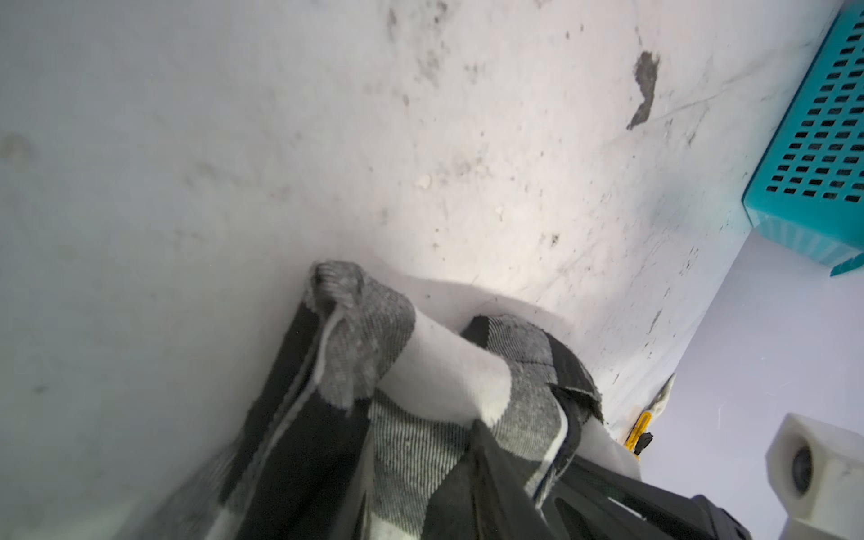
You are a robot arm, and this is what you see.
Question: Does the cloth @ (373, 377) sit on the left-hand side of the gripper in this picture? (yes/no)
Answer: Yes.

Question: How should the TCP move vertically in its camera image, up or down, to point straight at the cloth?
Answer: Up.

